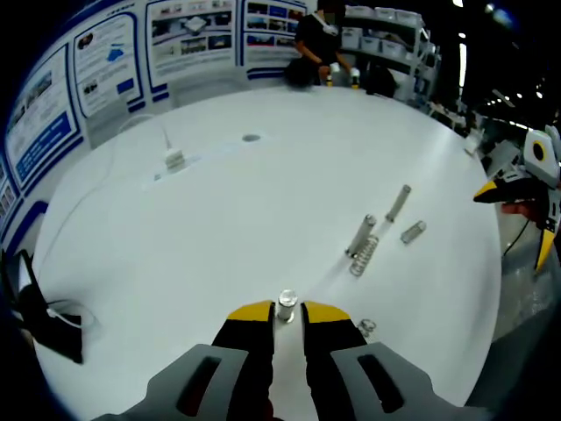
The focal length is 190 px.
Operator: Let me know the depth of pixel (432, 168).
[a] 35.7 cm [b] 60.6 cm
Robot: a
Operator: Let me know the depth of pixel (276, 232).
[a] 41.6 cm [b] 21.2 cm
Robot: b
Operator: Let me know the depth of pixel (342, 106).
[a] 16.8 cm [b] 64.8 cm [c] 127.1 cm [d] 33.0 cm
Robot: b
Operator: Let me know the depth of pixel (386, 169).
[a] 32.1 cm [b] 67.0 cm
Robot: a
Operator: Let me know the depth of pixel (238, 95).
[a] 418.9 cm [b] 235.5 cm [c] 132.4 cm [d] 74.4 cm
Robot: d
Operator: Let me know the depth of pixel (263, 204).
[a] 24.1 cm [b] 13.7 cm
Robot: a
